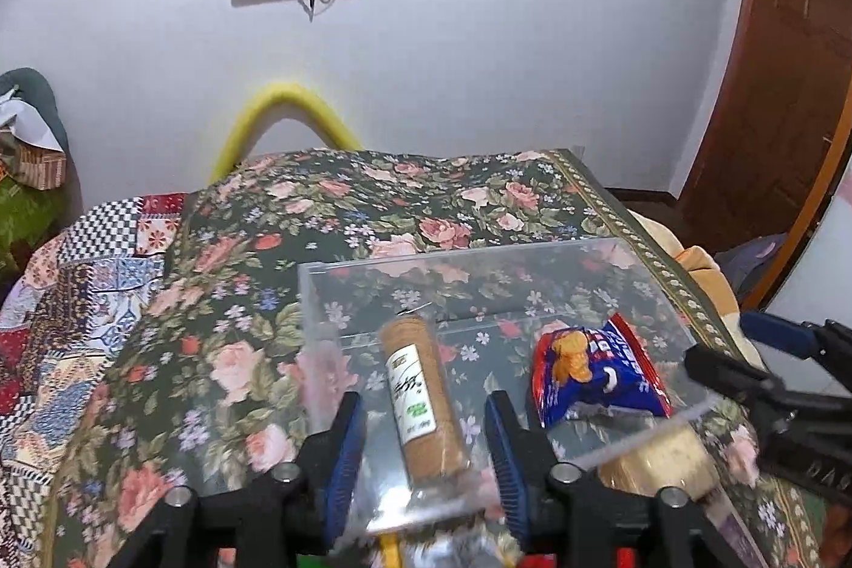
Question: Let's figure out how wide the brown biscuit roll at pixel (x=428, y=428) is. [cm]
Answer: 3.3 cm

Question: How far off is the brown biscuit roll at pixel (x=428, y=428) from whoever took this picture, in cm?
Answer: 19.9 cm

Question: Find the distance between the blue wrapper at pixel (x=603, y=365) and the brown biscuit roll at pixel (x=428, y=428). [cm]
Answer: 11.9 cm

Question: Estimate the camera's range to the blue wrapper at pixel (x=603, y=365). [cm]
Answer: 22.0 cm

